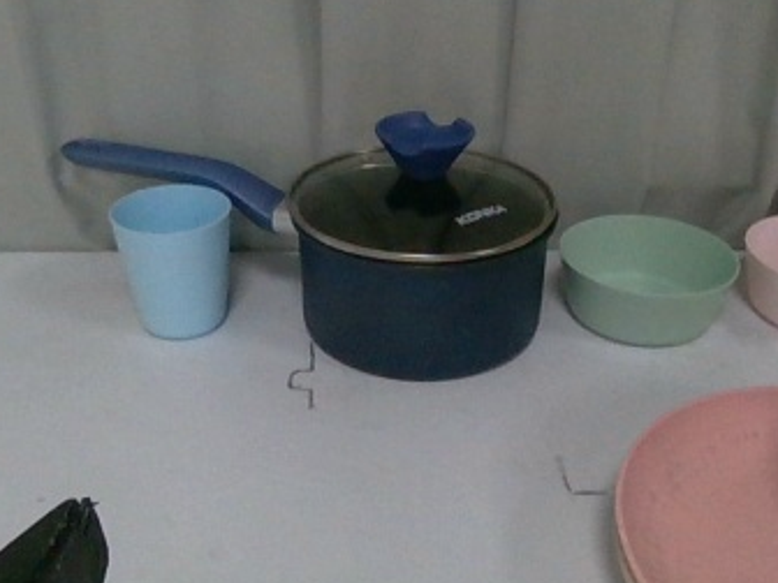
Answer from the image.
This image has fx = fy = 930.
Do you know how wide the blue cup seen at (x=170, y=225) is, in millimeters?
64 millimeters.
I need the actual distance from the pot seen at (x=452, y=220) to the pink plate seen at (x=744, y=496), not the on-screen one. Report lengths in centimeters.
22.0 centimeters.
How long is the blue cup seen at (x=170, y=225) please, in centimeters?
10.3 centimeters.
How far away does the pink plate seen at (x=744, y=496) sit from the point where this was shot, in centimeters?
46.0 centimeters.
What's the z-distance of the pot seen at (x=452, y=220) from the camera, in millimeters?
549 millimeters.
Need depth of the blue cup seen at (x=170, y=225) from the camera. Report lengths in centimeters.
61.4 centimeters.
